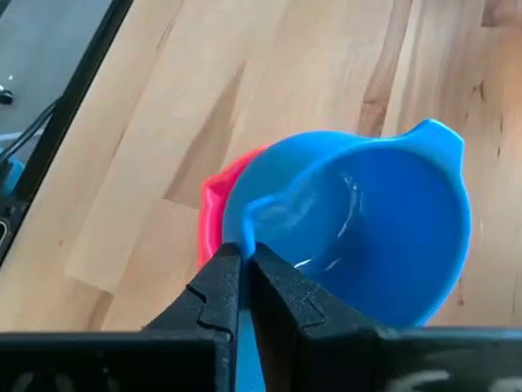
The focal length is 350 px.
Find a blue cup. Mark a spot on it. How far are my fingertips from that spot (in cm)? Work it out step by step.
Where the fingertips would meet: at (245, 257), depth ≈ 10.9 cm
Blue cup: at (350, 200), depth ≈ 14.5 cm
Forward = object depth - fingertip depth = 14.5 - 10.9 = 3.6 cm
Right of the fingertips ≈ 4.7 cm
Down from the fingertips ≈ -1.7 cm
Total distance = √(forward² + right² + down²) = √(3.6² + 4.7² + (-1.7)²) = 6.2 cm
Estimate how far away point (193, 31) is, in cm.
29.1
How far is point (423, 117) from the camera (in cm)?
22.2
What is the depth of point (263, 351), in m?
0.085
